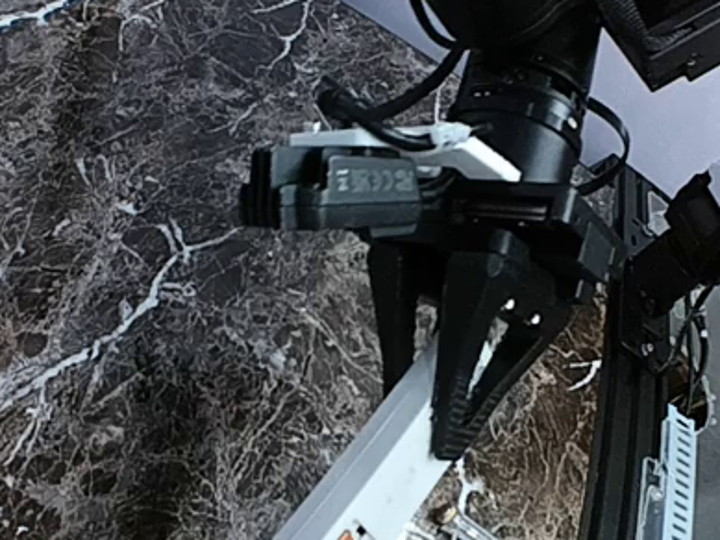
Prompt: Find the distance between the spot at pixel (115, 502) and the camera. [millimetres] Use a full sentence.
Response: From the viewpoint of this photo, the spot at pixel (115, 502) is 290 millimetres away.

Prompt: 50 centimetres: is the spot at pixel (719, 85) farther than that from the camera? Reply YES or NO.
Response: YES

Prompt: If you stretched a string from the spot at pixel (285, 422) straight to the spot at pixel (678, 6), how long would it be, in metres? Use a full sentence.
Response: A string stretched from the spot at pixel (285, 422) to the spot at pixel (678, 6) would measure 0.294 metres.

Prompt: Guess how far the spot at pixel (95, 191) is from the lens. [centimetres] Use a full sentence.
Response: The spot at pixel (95, 191) has a depth from the camera of 38.5 centimetres.

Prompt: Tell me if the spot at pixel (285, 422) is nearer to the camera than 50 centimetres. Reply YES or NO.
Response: YES

